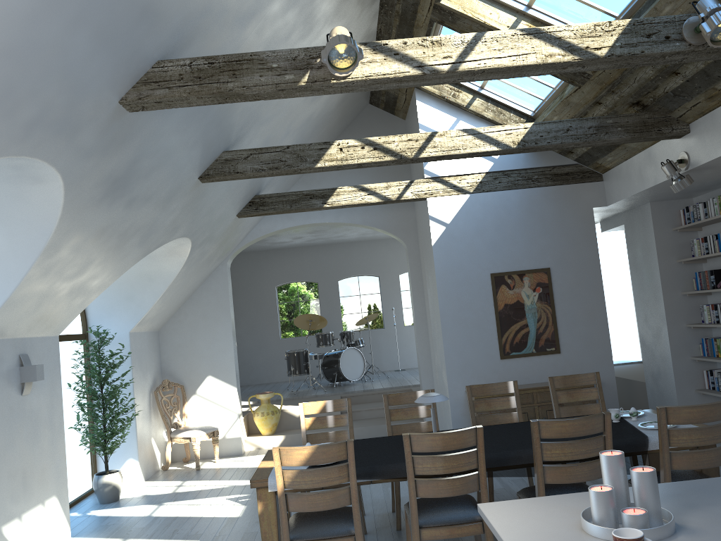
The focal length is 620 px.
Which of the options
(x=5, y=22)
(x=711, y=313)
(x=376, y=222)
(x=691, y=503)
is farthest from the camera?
(x=376, y=222)

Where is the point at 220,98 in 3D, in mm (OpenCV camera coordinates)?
(-852, -1044, 3787)

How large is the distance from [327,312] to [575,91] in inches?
344

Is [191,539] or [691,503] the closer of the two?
[691,503]

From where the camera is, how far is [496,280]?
25.0 feet

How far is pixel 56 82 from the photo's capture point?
311 cm

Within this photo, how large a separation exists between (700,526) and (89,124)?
3544 mm

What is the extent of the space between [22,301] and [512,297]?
5284mm

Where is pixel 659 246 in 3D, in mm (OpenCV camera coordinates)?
(3685, -291, 7698)

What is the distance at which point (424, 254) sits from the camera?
8.38 meters

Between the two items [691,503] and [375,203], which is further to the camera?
[375,203]

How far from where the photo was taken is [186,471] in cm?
790

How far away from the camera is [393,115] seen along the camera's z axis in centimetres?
907

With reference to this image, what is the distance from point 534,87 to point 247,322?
28.8 feet

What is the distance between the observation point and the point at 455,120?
25.5 feet

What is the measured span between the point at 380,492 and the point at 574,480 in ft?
9.29

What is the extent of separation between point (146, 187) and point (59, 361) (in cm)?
198

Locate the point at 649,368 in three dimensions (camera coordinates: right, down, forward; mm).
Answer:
(3785, 1286, 8177)

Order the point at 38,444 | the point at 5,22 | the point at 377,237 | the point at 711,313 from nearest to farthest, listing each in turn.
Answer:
1. the point at 5,22
2. the point at 38,444
3. the point at 711,313
4. the point at 377,237

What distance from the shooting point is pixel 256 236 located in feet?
29.1

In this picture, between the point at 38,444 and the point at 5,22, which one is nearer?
the point at 5,22

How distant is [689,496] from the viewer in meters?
2.39

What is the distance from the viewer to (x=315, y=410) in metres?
5.53
